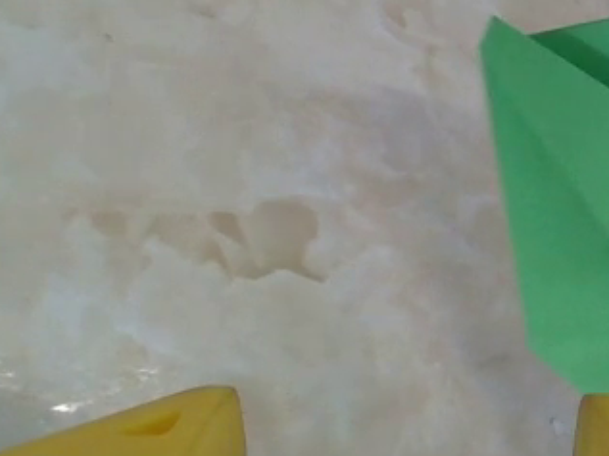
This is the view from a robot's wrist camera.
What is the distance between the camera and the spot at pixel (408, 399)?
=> Estimated at 27.5 centimetres.
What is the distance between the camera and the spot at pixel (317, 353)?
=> Estimated at 25.6 centimetres.
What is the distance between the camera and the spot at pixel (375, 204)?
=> Estimated at 27.8 centimetres.
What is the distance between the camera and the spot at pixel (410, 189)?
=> Estimated at 28.9 centimetres.
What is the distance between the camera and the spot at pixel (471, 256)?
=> Estimated at 30.3 centimetres.
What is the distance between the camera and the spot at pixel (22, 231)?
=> Estimated at 20.9 centimetres.
